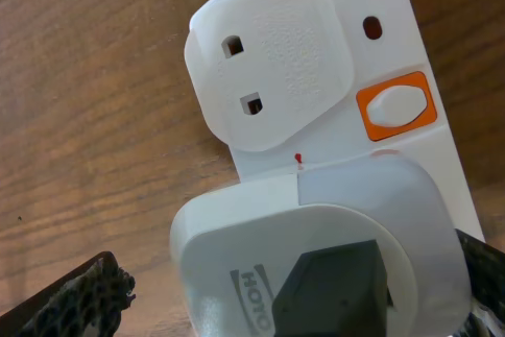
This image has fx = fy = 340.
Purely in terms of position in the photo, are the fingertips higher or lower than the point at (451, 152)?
Lower
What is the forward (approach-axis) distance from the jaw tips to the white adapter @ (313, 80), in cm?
~2.5 cm
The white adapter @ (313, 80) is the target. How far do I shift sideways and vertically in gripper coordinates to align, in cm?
Right 1.4 cm, up 4.8 cm
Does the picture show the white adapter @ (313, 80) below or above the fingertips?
Above
